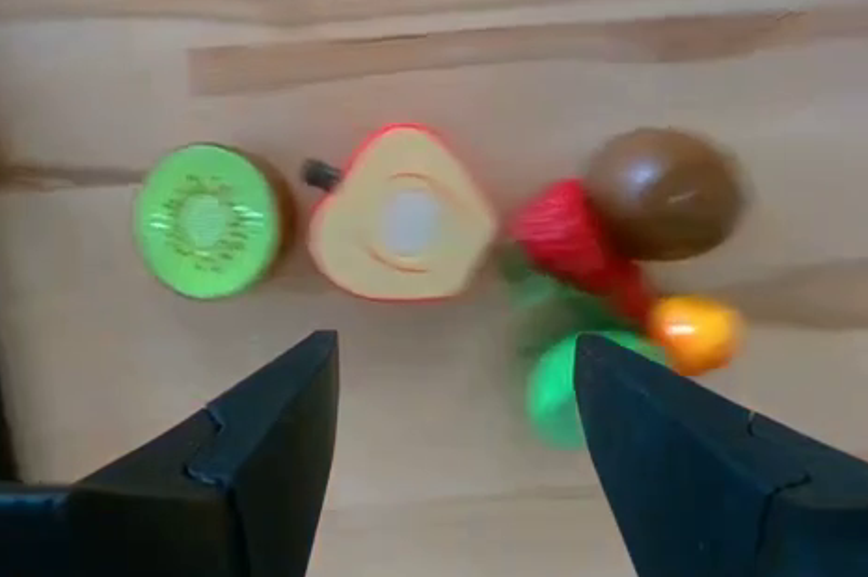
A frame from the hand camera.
Prompt: If the red-rimmed cream slice at pixel (x=403, y=224) is struck on the side facing away from the green kiwi slice at pixel (x=207, y=201), which way does it get knocked from the camera's view, left or right? Return JSON.
Response: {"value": "left"}

Prompt: Suppose a toss meant for the green kiwi slice at pixel (x=207, y=201) hit the red-rimmed cream slice at pixel (x=403, y=224) instead. Did it go wide to the left or right of the target, as seen by the camera? Return JSON.
Response: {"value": "right"}

